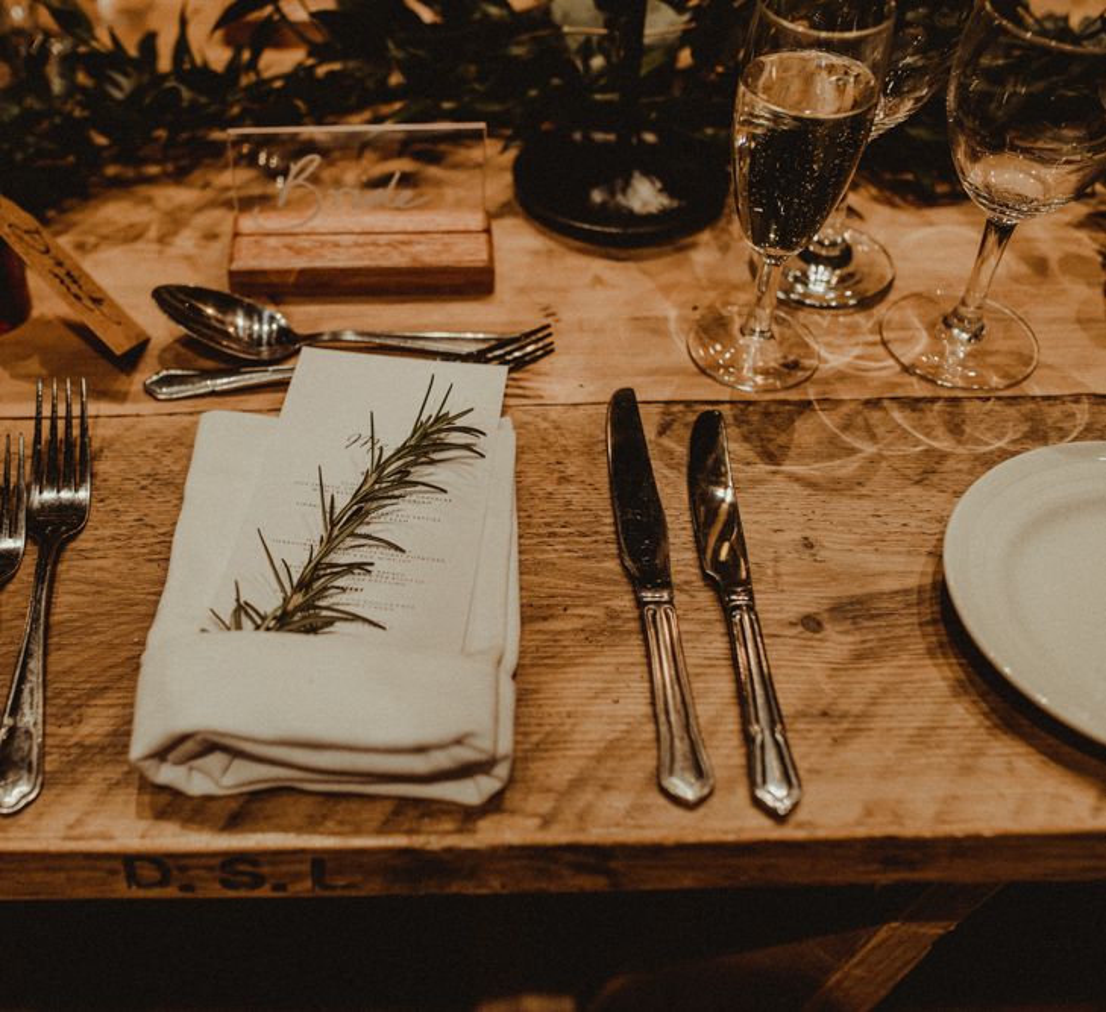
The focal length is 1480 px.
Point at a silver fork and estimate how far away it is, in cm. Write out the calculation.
Pixel: (282, 374)
Edge pixels: (143, 386), (553, 346)
Size in the image = sqrt((553 - 143)**2 + (386 - 346)**2) = 412 px
Actual size ~ 20.1 cm
Distance from the camera = focal length * actual size / size in the image = 1480 * 20.1 / 412 = 72.2 cm
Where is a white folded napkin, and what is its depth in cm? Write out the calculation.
Pixel: (322, 675)
Edge pixels: (152, 627), (513, 712)
Size in the image = sqrt((513 - 152)**2 + (712 - 627)**2) = 371 px
Actual size ~ 14.1 cm
Distance from the camera = focal length * actual size / size in the image = 1480 * 14.1 / 371 = 56.2 cm
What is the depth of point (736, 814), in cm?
56.3
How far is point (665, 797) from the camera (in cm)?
56.6
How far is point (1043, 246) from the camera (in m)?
0.840
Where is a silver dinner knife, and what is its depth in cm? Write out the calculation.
Pixel: (656, 601)
Edge pixels: (616, 392), (692, 804)
Size in the image = sqrt((692 - 616)**2 + (804 - 392)**2) = 419 px
Actual size ~ 17.8 cm
Distance from the camera = focal length * actual size / size in the image = 1480 * 17.8 / 419 = 62.9 cm
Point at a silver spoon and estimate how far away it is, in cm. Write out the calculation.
Pixel: (282, 340)
Edge pixels: (161, 310), (549, 331)
Size in the image = sqrt((549 - 161)**2 + (331 - 310)**2) = 389 px
Actual size ~ 19.5 cm
Distance from the camera = focal length * actual size / size in the image = 1480 * 19.5 / 389 = 74.2 cm
